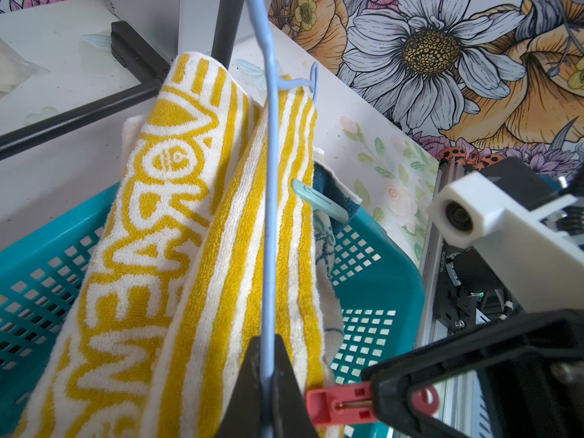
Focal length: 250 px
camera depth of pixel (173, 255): 151 mm.
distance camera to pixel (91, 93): 306 mm.
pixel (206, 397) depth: 114 mm.
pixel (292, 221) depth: 176 mm.
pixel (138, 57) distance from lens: 331 mm.
